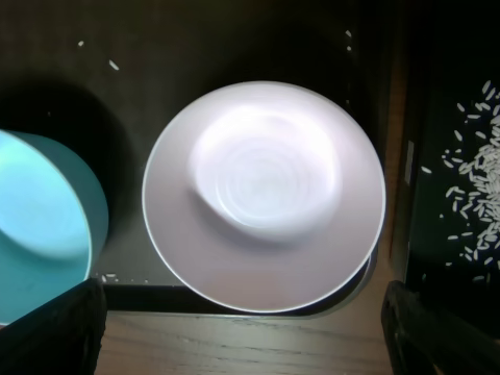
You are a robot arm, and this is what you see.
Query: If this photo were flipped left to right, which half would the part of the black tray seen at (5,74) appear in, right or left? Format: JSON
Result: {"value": "right"}
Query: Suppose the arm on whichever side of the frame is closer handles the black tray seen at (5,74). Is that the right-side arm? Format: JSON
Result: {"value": "no"}
